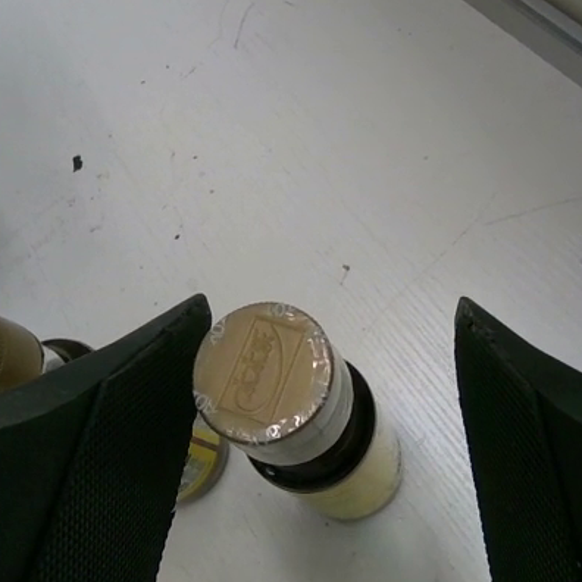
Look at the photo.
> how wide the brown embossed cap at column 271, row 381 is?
1.0 inches
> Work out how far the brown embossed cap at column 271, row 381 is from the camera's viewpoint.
4.2 inches
